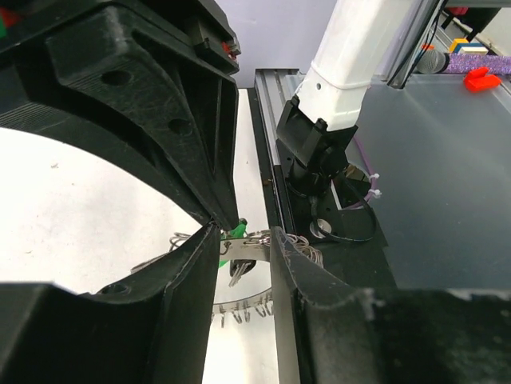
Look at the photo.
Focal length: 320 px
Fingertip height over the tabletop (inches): 10
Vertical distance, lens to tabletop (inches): 15
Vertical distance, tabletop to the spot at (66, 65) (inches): 13
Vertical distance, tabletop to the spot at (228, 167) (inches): 10
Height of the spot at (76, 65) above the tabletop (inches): 13
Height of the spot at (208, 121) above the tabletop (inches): 11
